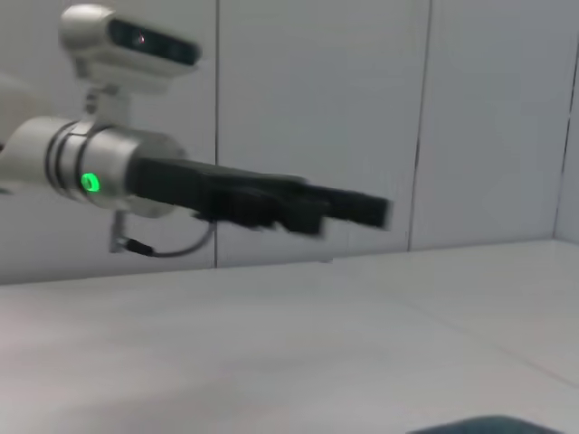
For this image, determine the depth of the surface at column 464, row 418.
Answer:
I'd say 45.0 cm.
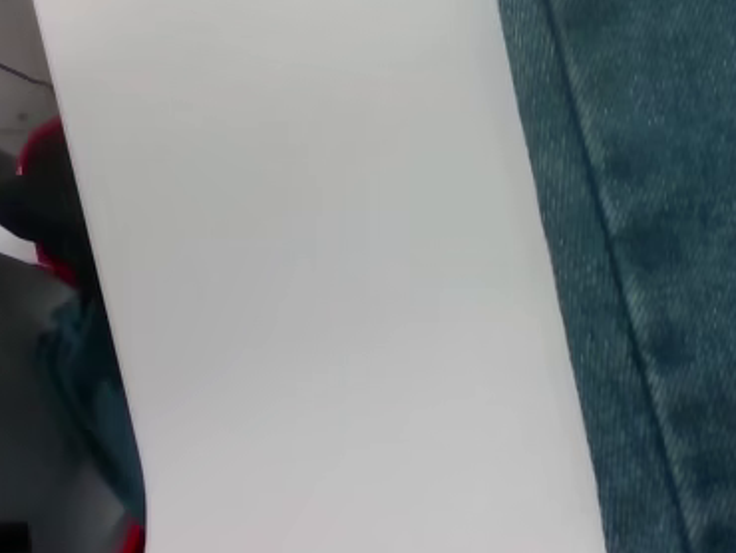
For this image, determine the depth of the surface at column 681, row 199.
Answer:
I'd say 21.1 cm.
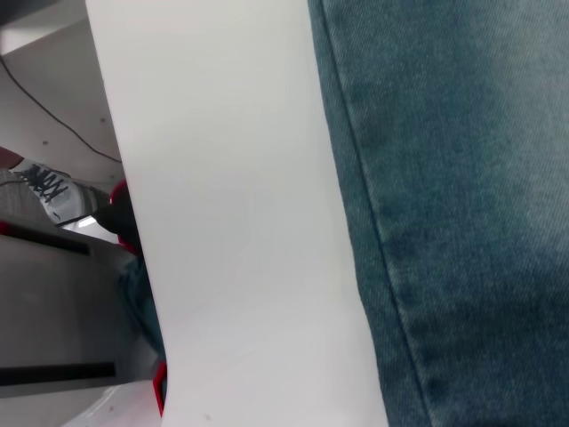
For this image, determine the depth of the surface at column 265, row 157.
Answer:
I'd say 23.4 cm.
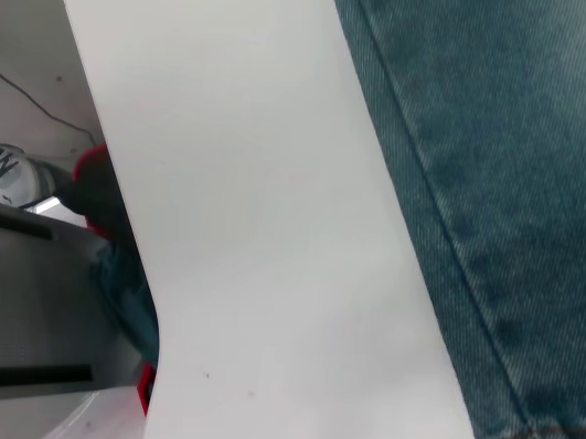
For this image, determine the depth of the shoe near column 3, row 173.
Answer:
I'd say 85.7 cm.
